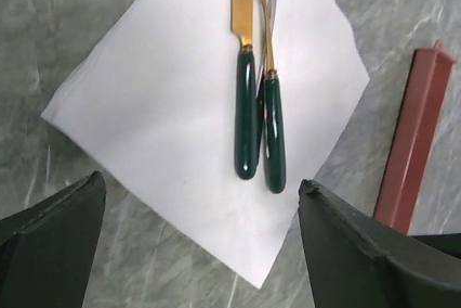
direction to move the napkin @ (147,105) to reach the blade, left or right: right
To sit at the horizontal centre of the frame, the long narrow reddish-brown tray @ (431,67) should move left.
Along the image's vertical axis, the long narrow reddish-brown tray @ (431,67) is displaced from the blade in this direction: down.
